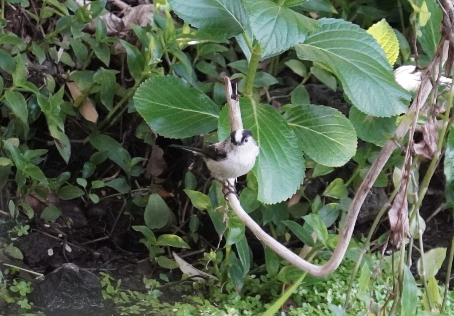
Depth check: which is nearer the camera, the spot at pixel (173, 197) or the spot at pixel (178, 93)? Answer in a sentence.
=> Of the spot at pixel (173, 197) and the spot at pixel (178, 93), the one in front from the camera's view is the spot at pixel (178, 93).
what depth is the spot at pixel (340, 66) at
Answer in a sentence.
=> The range from the camera to the spot at pixel (340, 66) is 70.7 cm.
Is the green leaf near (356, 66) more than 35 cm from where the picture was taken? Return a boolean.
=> true
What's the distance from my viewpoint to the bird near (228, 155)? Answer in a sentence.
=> Along the camera's viewing axis, the bird near (228, 155) is 77.0 cm out.
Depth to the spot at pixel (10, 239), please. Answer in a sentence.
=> From the viewpoint of this photo, the spot at pixel (10, 239) is 80.1 cm away.
